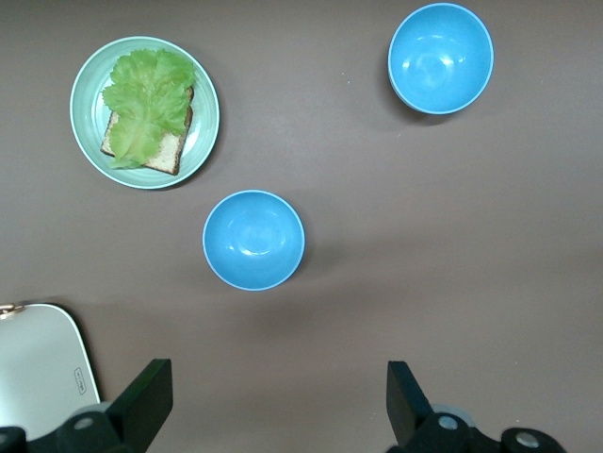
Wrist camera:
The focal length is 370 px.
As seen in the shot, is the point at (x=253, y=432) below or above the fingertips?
The point at (x=253, y=432) appears below the fingertips in the shot.
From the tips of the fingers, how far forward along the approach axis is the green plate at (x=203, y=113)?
That'd be 14.0 in.
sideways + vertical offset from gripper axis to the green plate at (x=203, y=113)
Move 5.1 in to the left and 7.6 in up.
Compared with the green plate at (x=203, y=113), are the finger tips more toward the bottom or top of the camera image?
The finger tips are closer to the bottom edge than the green plate at (x=203, y=113).
